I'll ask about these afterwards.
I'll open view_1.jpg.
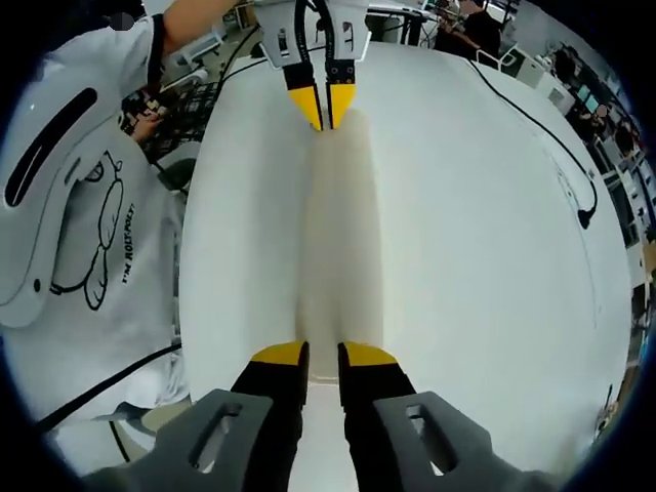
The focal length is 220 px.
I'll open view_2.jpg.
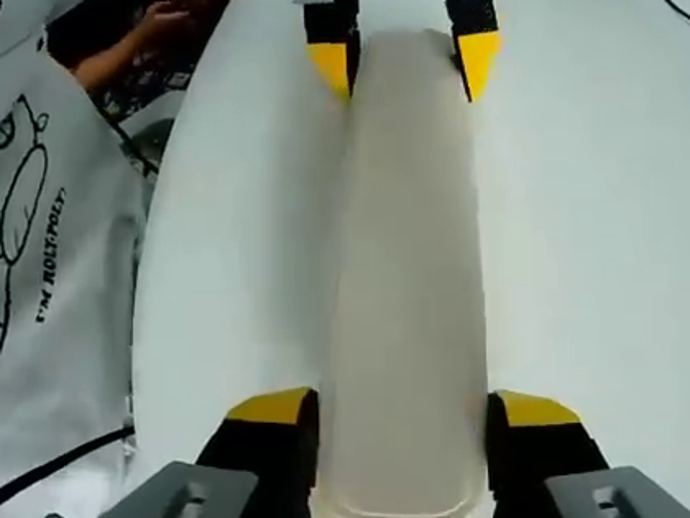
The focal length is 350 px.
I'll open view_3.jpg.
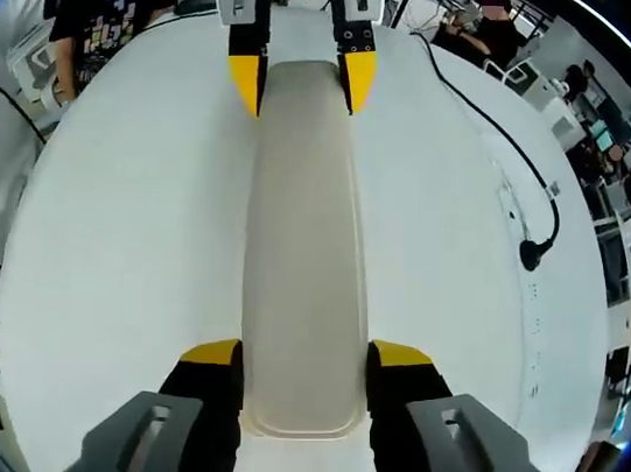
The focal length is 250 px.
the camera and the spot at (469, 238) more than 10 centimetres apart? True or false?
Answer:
true
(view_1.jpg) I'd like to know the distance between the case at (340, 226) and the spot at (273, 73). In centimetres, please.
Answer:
33.2 centimetres
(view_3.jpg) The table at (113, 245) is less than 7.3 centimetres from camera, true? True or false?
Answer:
false
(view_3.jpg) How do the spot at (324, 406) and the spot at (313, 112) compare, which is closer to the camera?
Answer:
the spot at (324, 406)
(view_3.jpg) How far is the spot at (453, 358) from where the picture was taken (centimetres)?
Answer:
15.4 centimetres
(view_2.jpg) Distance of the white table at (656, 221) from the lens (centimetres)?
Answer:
12.8 centimetres
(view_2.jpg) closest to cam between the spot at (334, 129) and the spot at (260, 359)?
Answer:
the spot at (260, 359)
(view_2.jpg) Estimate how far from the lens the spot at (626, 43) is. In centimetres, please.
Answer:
18.0 centimetres
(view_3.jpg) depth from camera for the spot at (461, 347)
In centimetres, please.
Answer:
15.9 centimetres
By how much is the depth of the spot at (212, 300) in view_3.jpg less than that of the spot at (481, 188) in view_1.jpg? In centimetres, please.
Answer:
4.5 centimetres
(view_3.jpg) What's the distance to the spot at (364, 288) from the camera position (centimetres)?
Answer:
10.3 centimetres
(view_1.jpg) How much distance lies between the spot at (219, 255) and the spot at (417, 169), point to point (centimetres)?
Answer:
20.3 centimetres
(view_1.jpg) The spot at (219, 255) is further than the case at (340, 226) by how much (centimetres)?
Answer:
2.3 centimetres
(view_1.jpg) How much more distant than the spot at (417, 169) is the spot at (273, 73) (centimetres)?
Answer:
8.8 centimetres
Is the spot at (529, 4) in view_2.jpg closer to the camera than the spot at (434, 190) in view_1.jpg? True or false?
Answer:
false
